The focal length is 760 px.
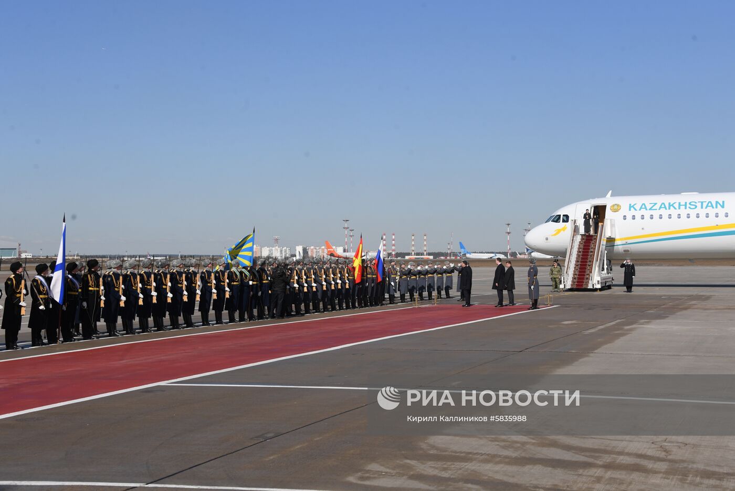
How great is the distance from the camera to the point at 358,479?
593cm

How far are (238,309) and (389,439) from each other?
48.7 ft

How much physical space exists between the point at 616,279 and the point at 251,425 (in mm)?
44607

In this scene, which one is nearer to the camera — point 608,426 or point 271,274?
point 608,426

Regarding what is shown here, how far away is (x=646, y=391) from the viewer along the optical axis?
9562mm

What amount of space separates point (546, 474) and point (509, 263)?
66.4 feet

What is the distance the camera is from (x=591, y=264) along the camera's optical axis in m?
35.7

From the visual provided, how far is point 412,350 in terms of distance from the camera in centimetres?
1413

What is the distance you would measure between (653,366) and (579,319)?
28.5 feet

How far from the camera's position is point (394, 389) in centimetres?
990

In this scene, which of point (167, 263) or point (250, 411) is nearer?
point (250, 411)

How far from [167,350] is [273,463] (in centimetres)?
889

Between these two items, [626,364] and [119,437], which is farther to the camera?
[626,364]

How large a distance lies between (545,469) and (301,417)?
3041 mm

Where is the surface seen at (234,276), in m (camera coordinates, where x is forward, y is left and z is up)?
(21.05, 3.65, -0.85)

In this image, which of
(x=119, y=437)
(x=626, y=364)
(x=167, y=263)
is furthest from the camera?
(x=167, y=263)

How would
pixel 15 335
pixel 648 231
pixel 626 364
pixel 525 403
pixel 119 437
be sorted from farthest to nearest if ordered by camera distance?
pixel 648 231, pixel 15 335, pixel 626 364, pixel 525 403, pixel 119 437

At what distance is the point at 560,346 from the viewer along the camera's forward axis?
1445 cm

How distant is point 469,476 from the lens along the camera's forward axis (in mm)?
5992

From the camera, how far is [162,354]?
14.2 meters

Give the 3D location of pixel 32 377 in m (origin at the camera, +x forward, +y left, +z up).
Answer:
(11.45, 5.02, -1.97)

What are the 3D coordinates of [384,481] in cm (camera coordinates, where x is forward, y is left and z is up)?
(588, -13, -181)

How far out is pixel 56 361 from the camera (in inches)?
519
